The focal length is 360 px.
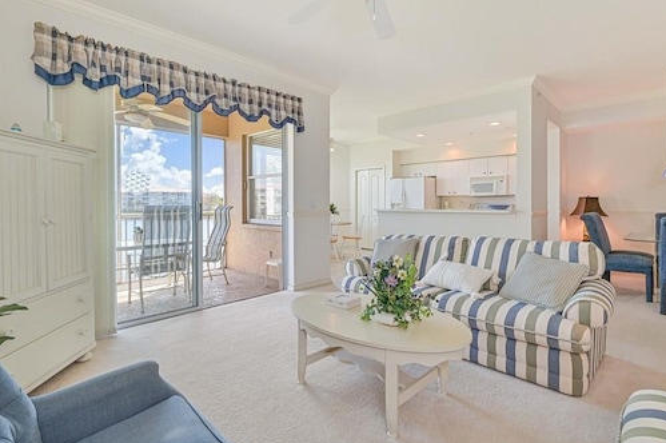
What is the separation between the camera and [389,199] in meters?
8.31

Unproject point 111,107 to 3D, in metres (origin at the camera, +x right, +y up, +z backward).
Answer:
(-1.92, 1.00, -3.11)

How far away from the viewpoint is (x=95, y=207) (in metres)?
3.10

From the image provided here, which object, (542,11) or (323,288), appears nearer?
(542,11)

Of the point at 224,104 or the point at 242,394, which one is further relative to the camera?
the point at 224,104

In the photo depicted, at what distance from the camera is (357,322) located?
2.14 meters

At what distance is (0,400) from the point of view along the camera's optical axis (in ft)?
3.75

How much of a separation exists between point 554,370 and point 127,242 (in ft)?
12.2

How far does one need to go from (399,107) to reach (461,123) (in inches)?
40.3

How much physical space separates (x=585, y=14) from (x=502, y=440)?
3.25 m

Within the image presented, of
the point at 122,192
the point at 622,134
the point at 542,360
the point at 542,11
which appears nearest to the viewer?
the point at 542,360

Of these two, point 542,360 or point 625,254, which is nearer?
point 542,360

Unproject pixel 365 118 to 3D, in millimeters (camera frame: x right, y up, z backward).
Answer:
(599, 1930, -6553)

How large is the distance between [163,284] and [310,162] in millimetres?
2308

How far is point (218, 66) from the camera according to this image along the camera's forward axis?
12.4ft

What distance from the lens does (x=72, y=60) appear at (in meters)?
2.83

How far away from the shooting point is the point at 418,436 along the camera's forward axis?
1.83 meters

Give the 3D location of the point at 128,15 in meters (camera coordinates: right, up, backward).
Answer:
(-1.75, 1.78, -3.05)

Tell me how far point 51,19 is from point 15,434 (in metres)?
3.05

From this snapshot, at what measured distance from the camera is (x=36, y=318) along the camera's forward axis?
2.28 meters

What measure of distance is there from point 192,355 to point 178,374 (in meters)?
0.30

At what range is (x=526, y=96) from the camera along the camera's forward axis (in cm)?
440

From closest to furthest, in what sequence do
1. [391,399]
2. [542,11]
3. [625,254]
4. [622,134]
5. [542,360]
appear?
1. [391,399]
2. [542,360]
3. [542,11]
4. [625,254]
5. [622,134]
